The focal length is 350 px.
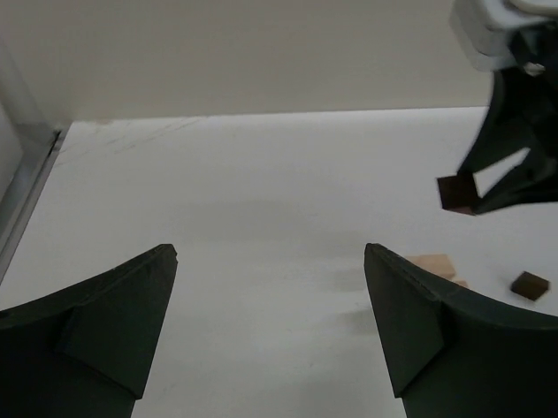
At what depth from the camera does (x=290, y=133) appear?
0.639 metres

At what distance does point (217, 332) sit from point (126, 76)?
0.461m

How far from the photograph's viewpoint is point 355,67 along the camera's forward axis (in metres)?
0.636

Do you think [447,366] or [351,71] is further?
[351,71]

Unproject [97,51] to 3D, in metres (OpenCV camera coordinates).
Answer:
(-0.292, -0.253, 0.556)

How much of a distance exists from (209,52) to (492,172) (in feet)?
1.718

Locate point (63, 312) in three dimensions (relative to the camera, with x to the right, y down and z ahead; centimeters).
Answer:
(-4.9, 2.3, 7.7)

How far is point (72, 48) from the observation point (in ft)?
1.793

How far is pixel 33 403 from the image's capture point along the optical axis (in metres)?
0.069

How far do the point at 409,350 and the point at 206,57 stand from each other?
59.5 cm

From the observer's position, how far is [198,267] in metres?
0.435

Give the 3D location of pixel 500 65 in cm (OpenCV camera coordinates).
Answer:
(9.6, -6.3, 15.0)

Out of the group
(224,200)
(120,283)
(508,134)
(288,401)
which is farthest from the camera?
(224,200)

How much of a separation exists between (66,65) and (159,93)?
0.147 m

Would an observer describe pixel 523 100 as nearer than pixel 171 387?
Yes

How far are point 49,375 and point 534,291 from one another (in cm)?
50.1

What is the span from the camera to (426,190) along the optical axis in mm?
553

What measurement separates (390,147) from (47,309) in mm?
618

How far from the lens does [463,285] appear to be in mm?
421

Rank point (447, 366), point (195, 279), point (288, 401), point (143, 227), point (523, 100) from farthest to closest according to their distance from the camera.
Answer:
point (143, 227) > point (195, 279) > point (288, 401) > point (523, 100) > point (447, 366)

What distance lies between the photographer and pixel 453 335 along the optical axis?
0.235 feet

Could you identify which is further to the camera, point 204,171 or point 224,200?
point 204,171

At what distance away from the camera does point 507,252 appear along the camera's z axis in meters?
0.473
